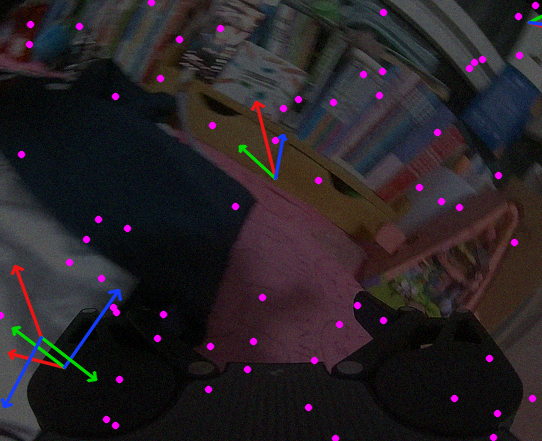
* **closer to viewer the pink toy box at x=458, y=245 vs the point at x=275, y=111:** the pink toy box at x=458, y=245
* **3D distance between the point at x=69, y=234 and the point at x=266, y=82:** 32.7cm
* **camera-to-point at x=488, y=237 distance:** 23.5cm
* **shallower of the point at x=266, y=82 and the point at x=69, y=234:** the point at x=69, y=234
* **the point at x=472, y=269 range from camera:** 25.7cm
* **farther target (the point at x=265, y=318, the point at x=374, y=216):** the point at x=374, y=216
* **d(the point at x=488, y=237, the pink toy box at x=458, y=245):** 4.5cm
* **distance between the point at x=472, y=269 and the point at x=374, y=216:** 19.9cm
